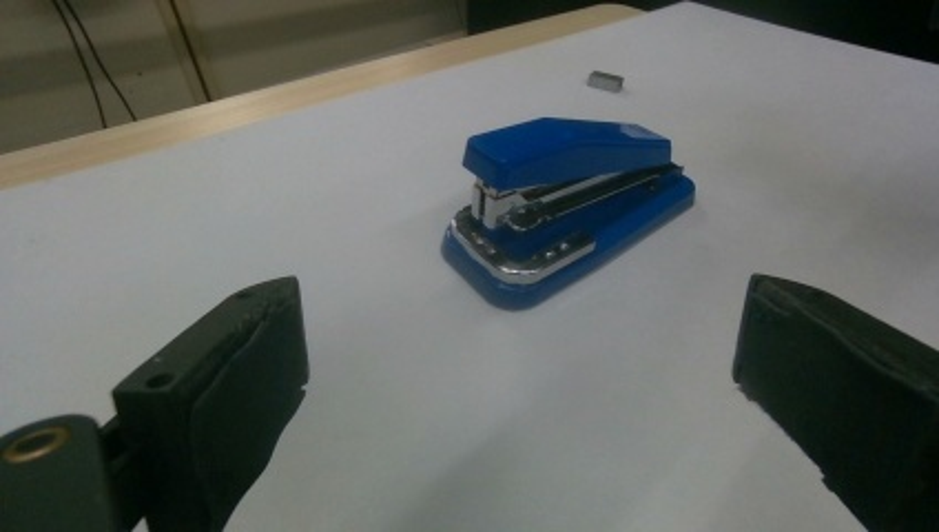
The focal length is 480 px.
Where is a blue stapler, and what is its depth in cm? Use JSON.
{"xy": [581, 182], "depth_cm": 21.3}
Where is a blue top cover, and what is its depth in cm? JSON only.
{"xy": [539, 151], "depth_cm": 18.0}
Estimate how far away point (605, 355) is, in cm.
18.3
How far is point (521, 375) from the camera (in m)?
0.176
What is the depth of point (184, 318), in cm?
19.3
